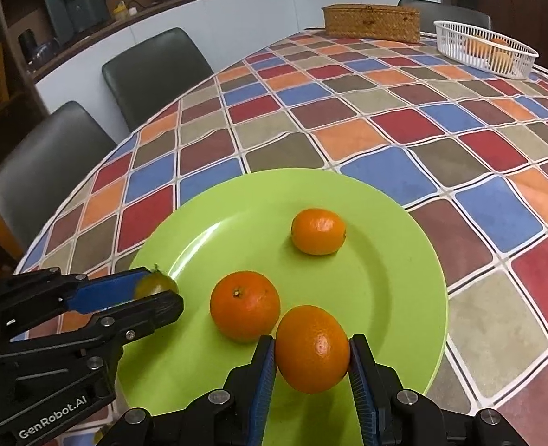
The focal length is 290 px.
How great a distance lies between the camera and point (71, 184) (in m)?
0.637

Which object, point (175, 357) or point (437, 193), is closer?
point (175, 357)

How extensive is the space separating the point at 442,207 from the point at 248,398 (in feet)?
0.668

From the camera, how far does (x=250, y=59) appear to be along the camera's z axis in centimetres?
62.0

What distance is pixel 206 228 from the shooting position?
0.730ft

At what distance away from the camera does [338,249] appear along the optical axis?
0.620ft

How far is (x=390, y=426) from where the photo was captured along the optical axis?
57 mm

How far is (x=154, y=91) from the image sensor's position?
0.852m

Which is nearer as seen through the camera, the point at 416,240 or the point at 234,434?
the point at 234,434

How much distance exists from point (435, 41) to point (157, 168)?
78.3cm

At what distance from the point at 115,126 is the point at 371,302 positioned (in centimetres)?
100.5

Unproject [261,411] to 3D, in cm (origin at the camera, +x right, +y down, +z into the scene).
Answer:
(-0.6, 5.7, 7.4)

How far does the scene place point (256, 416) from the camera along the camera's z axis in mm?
68

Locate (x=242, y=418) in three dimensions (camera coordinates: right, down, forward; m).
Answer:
(-0.010, 0.053, 0.066)

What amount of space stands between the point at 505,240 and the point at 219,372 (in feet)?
0.745

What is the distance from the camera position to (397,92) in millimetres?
355

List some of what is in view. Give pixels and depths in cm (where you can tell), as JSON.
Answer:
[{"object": "small orange", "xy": [318, 230], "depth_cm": 17.5}, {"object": "larger orange", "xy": [245, 306], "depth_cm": 14.5}, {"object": "wicker box", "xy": [370, 22], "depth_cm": 58.6}, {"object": "small greenish tomato", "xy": [155, 284], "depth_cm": 15.7}, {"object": "green plate", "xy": [382, 280], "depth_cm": 16.2}, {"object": "white basket", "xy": [484, 46]}]
